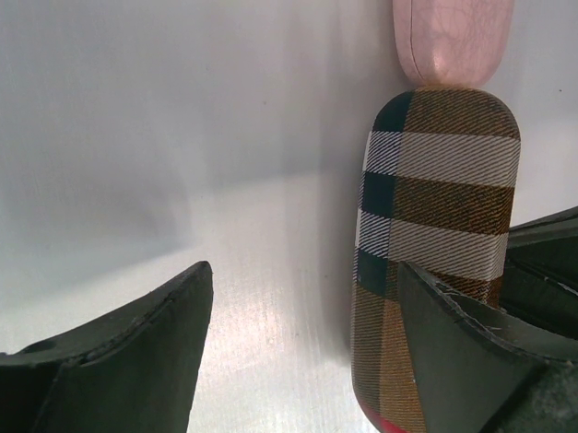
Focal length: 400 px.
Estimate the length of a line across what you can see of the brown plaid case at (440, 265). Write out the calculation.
True size: about 5.6 cm
Opposite edges: (355, 254), (501, 274)
Apparent size = sqrt((501 - 355)^2 + (274 - 254)^2) = 147 px
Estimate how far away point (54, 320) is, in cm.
14.3
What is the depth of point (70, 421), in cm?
6.2
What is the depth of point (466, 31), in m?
0.16
